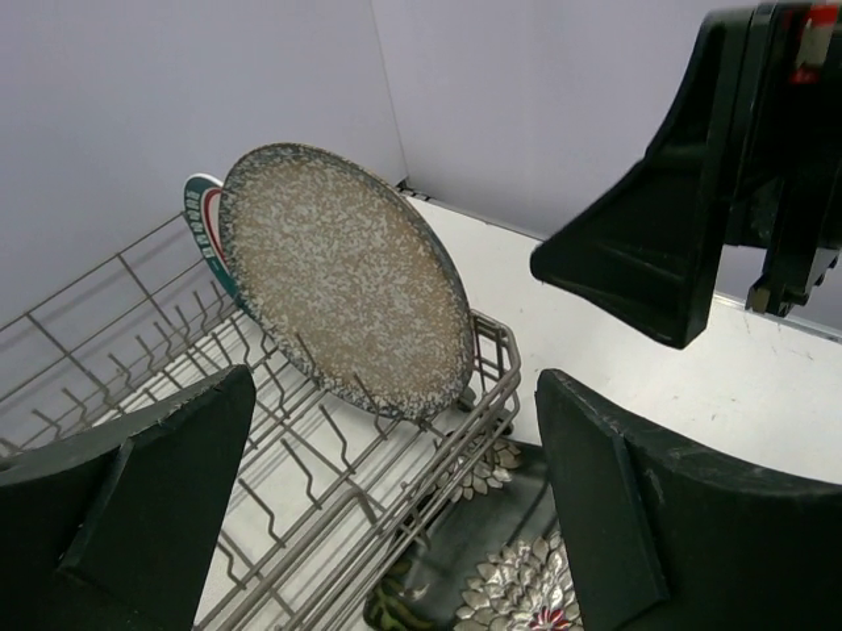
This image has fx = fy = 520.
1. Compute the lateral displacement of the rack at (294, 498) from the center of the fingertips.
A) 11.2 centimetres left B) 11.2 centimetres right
A
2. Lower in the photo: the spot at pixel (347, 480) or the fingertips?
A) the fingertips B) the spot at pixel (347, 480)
B
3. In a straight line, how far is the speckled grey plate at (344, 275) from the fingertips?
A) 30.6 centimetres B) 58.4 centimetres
A
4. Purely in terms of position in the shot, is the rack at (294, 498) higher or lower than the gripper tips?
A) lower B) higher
A
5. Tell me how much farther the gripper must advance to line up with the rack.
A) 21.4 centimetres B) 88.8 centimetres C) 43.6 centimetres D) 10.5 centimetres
D
